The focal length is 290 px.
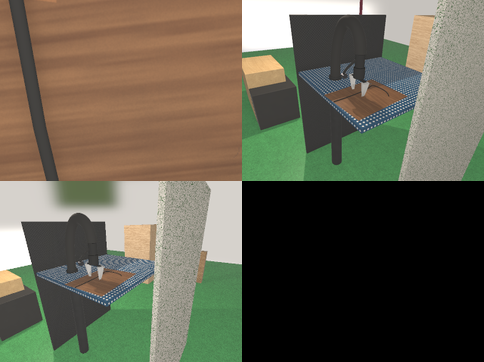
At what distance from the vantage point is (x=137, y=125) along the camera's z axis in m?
0.120

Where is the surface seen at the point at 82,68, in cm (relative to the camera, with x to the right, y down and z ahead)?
(-1.5, -0.8, 11.2)

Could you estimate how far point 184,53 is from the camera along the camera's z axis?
0.113 metres

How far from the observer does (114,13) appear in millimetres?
108

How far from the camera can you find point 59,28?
10.8 centimetres

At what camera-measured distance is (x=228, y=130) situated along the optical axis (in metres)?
0.123

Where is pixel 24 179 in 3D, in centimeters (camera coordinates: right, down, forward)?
(-4.2, 3.9, 12.3)

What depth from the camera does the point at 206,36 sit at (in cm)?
11.2

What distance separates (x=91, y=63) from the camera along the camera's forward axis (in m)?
0.112

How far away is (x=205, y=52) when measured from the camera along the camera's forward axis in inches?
4.48

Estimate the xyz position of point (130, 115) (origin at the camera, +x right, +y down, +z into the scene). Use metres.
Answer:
(0.004, 0.010, 0.119)

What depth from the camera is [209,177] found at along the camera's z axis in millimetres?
128
